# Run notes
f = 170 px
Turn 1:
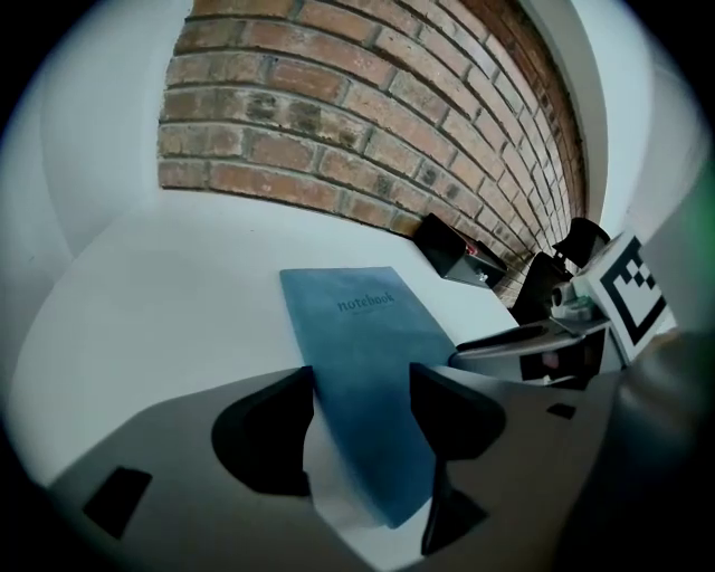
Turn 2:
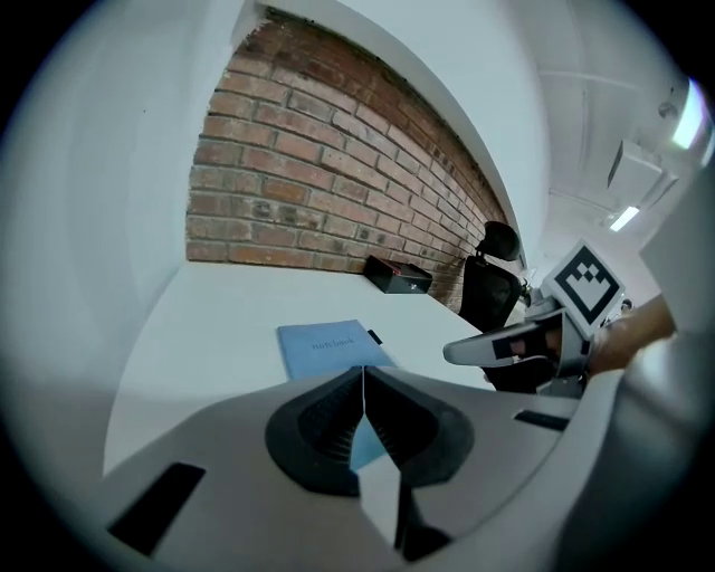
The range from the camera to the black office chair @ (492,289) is 757 millimetres.
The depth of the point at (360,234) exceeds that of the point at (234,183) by 248 millimetres.
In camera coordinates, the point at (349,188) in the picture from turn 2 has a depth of 458 millimetres.
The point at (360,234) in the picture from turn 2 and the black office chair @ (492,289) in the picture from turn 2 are 750 millimetres apart.
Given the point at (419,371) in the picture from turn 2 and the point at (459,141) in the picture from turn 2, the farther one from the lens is the point at (459,141) in the picture from turn 2.
